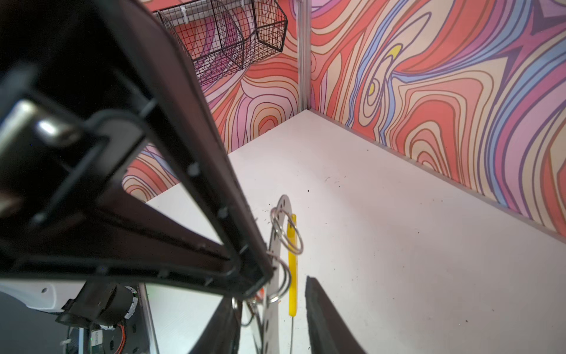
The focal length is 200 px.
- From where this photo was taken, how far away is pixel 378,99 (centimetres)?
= 59.3
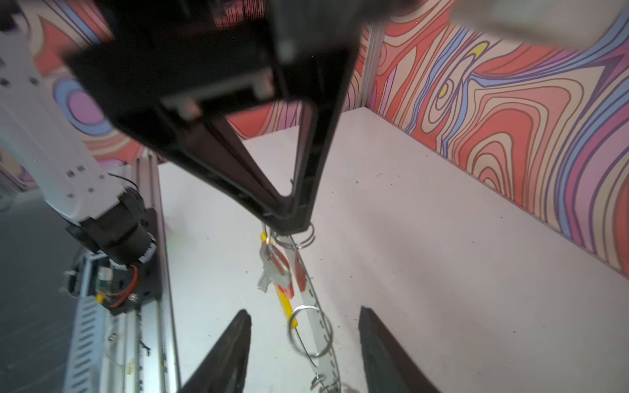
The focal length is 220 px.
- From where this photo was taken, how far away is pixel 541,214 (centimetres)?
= 49.3
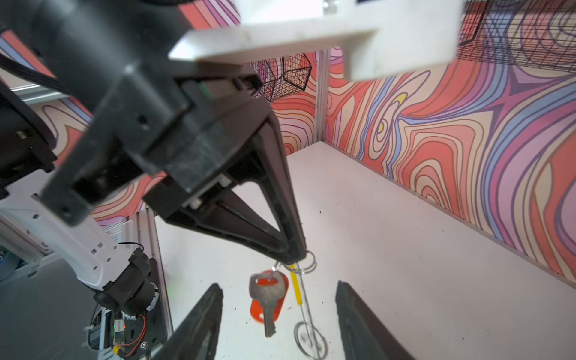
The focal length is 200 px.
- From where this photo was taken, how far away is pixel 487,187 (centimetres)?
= 49.7
